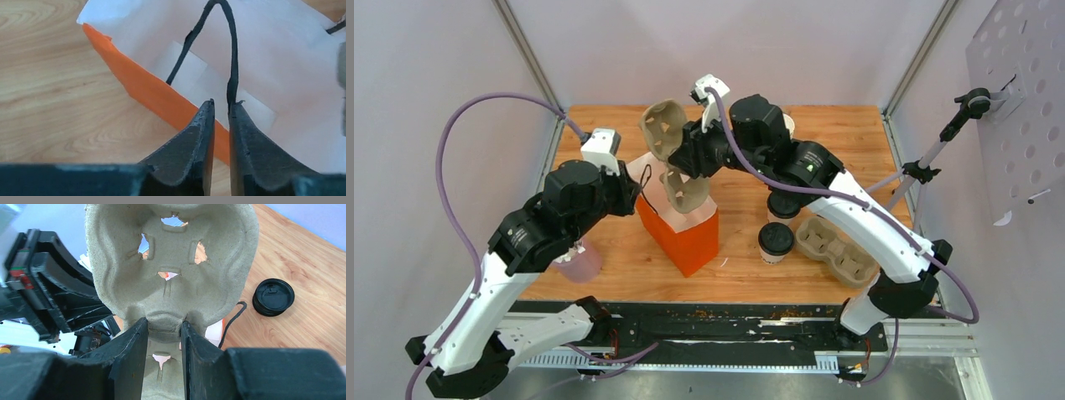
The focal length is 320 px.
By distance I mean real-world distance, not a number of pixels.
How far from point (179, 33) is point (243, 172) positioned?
0.41 m

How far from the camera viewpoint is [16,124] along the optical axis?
47.3 centimetres

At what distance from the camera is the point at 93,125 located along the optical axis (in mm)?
476

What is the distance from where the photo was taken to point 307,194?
3.1cm

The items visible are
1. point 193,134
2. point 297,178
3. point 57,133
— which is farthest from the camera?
point 57,133

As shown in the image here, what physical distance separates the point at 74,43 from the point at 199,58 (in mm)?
189

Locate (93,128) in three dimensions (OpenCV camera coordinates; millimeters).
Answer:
(-110, 42, 475)

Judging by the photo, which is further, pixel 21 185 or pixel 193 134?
pixel 193 134

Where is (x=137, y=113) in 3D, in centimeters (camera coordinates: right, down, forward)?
(-5.0, 2.2, 48.0)

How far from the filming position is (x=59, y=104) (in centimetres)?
47.9

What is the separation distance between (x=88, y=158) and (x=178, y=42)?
0.691 ft

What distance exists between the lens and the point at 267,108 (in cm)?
47.0

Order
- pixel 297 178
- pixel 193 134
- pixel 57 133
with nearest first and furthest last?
pixel 297 178 → pixel 193 134 → pixel 57 133

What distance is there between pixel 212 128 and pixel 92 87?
1.289ft

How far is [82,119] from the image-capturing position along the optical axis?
47.7cm

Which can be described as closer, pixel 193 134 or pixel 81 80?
pixel 193 134

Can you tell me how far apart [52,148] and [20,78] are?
0.11 meters

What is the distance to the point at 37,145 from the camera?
1.539ft

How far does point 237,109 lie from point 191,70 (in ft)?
1.21

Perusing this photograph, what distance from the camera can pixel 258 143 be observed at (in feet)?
0.31

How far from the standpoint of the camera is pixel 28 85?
482 mm

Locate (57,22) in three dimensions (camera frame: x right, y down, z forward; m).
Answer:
(-0.172, -0.114, 0.498)

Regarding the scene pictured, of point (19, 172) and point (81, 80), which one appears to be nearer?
point (19, 172)
